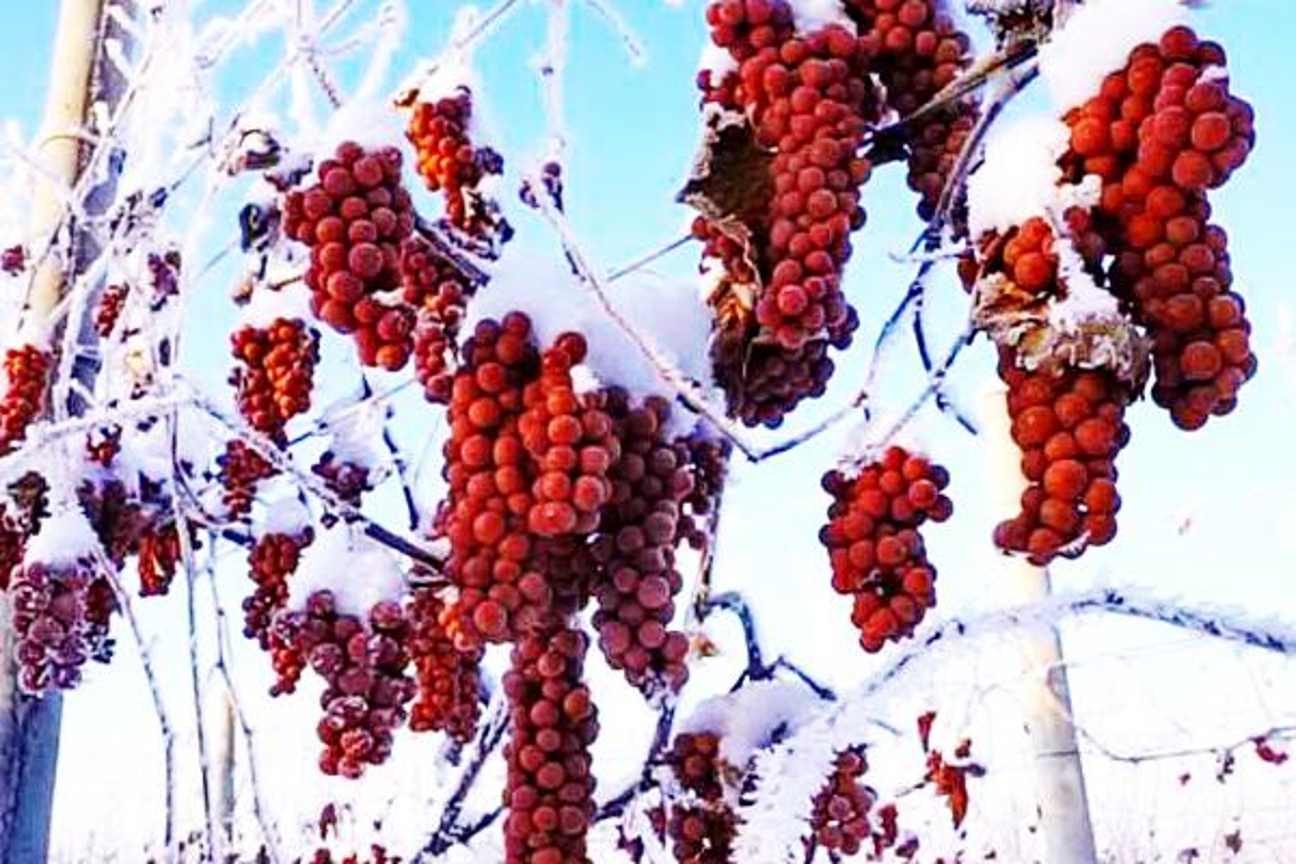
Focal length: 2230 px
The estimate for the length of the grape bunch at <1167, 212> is 16.5 centimetres.
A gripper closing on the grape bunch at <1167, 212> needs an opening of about 6.5 centimetres.
